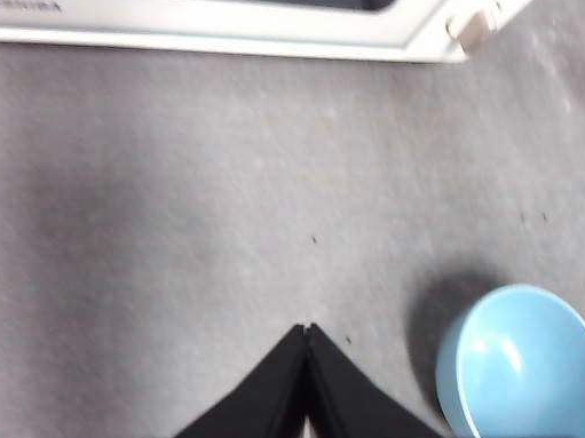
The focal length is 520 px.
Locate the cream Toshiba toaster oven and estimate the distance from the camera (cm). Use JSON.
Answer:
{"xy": [216, 13], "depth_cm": 32.4}

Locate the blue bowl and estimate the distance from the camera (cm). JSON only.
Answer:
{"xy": [526, 367], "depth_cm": 37.4}

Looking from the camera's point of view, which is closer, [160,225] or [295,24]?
[160,225]

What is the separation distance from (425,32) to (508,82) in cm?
14.5

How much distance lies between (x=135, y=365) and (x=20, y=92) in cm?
18.2

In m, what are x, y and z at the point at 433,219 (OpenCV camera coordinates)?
(0.110, 0.000, 0.402)

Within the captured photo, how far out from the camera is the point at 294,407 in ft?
0.333

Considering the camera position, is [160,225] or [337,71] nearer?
[160,225]

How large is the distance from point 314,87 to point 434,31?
96 millimetres

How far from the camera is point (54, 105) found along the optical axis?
0.333 m

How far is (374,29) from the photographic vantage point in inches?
14.56

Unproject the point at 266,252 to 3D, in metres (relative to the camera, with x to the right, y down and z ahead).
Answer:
(-0.018, 0.022, 0.346)

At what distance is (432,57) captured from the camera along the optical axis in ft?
1.366

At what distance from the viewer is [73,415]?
0.278 m

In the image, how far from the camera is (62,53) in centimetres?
34.7

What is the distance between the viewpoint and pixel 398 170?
40.6cm

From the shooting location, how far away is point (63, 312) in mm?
294

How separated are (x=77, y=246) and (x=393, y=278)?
211 mm

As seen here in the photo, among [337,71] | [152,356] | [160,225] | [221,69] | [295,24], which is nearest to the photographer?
[152,356]
